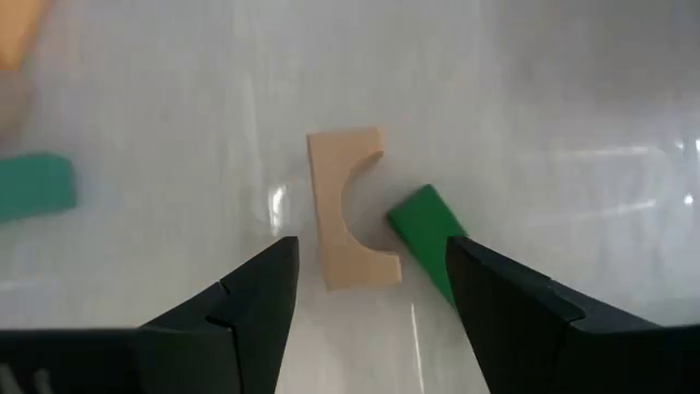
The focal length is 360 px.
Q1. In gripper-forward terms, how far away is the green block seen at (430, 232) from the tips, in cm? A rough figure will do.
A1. That'd be 5 cm.

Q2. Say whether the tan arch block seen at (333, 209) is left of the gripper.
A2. Yes

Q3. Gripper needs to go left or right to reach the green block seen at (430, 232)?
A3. Should be right.

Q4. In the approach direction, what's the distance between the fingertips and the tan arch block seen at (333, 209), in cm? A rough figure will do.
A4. Something like 4 cm.

